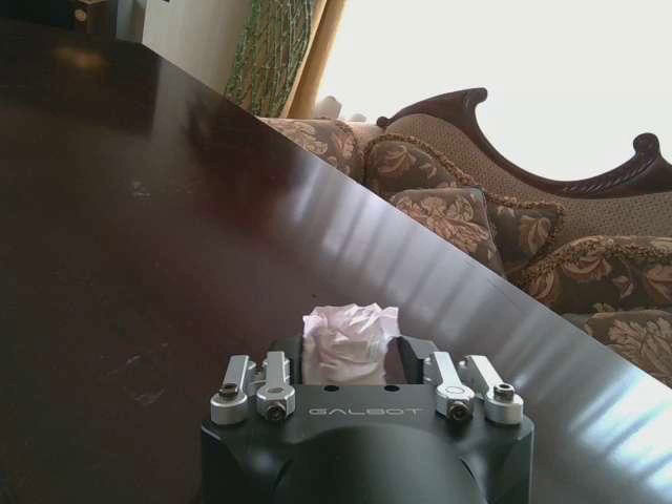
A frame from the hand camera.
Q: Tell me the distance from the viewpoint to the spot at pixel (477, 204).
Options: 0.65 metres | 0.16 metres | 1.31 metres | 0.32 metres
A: 1.31 metres
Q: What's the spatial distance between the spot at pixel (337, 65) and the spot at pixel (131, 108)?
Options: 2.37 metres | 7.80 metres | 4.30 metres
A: 2.37 metres
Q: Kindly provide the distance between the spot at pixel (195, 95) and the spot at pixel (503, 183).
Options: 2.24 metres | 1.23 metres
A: 1.23 metres
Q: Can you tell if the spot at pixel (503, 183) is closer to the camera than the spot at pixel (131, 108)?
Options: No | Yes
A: No
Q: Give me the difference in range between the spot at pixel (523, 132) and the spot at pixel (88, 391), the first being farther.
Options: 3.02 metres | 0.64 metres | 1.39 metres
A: 1.39 metres
